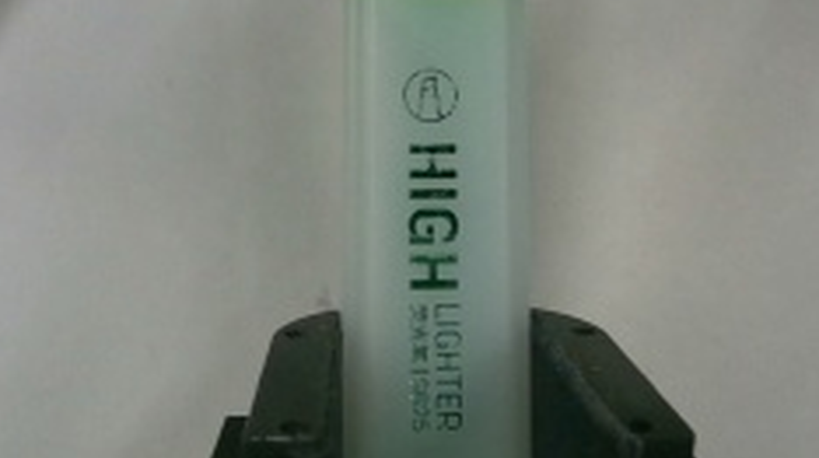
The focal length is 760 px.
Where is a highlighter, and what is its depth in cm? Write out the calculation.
Location: (435, 316)
Edge pixels: (351, 248), (526, 248)
Span in the image = 526 - 351 = 175 px
Actual span ~ 1.9 cm
Depth = focal length * actual span / span in the image = 760 * 1.9 / 175 = 8.3 cm
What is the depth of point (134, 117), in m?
0.154
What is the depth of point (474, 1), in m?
0.079
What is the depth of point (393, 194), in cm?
7.9
